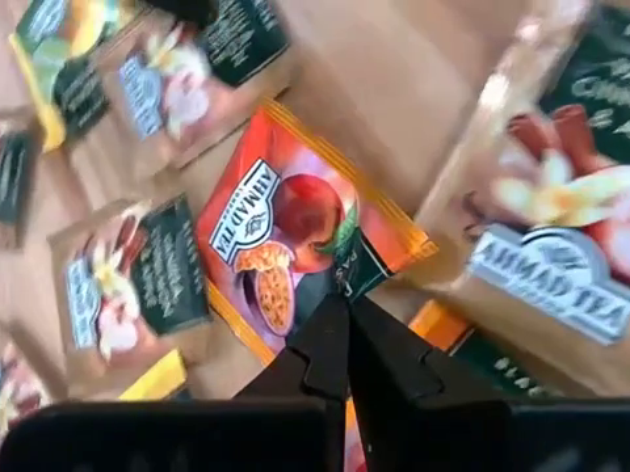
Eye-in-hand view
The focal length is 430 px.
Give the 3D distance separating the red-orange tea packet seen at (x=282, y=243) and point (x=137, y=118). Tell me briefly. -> Close to 83 mm.
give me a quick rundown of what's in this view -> Ahmad Tea packets are scattered over a light brown surface, most of them brown with dark green panels and fruit pictures. A brighter red-orange one lies near the middle, with a black gripper reaching in from the bottom. Several packets are blurry or cut off at the edges.
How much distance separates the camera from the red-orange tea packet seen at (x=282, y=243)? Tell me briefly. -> Approximately 123 mm.
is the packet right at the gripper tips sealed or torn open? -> looks sealed
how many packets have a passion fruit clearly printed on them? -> Just one packet clearly shows a passion fruit.
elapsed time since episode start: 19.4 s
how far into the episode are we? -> 19.4 s
